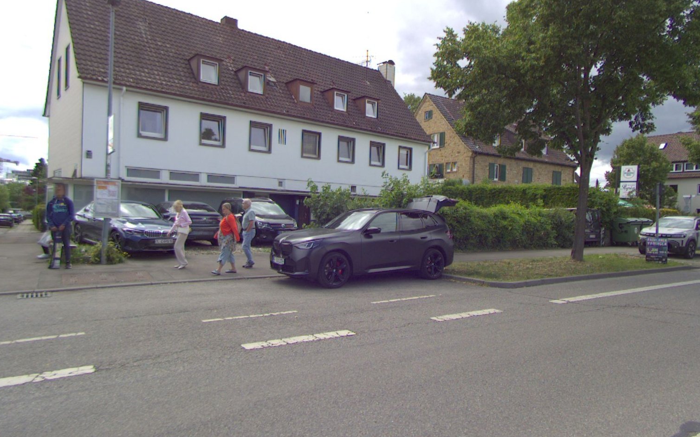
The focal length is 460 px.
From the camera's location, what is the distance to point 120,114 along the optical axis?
1863 centimetres

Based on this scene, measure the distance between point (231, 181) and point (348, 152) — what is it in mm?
7779

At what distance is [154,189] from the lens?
63.0 ft

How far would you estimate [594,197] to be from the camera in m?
24.1

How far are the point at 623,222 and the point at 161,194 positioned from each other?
22627 millimetres

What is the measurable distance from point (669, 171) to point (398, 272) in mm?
62218

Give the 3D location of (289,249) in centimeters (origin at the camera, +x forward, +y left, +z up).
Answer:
(946, 126, -62)

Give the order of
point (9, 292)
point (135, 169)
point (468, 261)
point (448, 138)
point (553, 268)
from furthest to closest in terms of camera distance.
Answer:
point (448, 138), point (135, 169), point (468, 261), point (553, 268), point (9, 292)

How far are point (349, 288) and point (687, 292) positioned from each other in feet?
22.2

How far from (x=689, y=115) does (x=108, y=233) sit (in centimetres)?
2898

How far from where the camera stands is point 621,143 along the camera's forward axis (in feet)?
185

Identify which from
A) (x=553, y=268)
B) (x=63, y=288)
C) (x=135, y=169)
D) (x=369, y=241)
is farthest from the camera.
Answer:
(x=135, y=169)

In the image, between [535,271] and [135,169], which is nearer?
[535,271]

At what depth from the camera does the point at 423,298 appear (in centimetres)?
812

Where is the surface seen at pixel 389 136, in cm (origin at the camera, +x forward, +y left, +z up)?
(2889, -249, 500)

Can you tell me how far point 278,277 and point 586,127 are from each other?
10638 millimetres

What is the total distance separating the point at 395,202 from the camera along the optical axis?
16260 millimetres

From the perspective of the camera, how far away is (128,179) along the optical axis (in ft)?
59.1

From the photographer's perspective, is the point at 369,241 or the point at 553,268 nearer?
the point at 369,241

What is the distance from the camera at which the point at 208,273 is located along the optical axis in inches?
402

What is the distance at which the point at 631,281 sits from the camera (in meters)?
10.8

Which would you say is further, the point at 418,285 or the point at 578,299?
the point at 418,285

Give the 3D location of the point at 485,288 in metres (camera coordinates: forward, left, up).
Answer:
(9.32, -2.75, -1.36)
